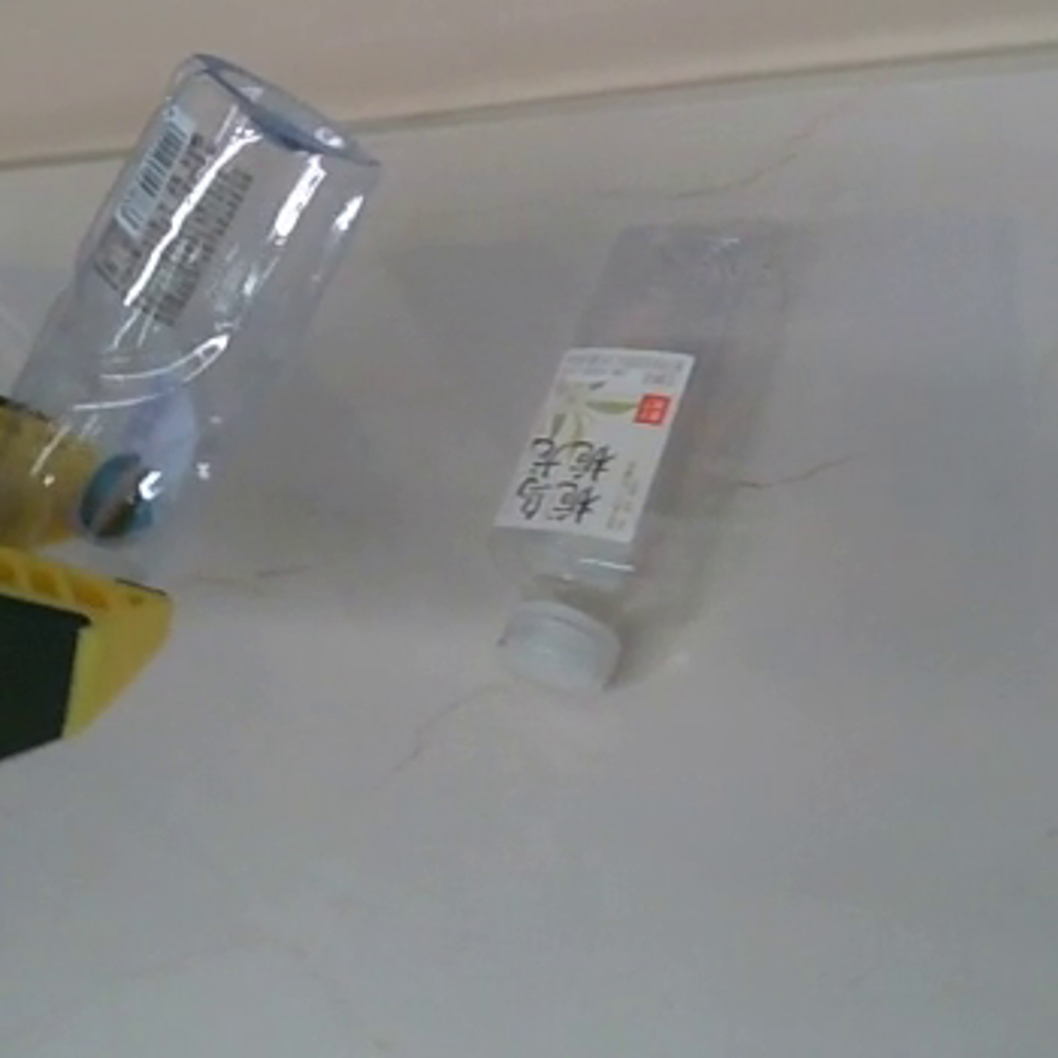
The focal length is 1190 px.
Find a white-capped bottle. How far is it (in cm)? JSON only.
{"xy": [609, 467], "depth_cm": 42.3}
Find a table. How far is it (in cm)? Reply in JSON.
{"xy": [1038, 467], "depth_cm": 42.2}
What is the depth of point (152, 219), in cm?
27.5
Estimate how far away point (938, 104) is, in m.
0.545
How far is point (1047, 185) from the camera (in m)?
0.496
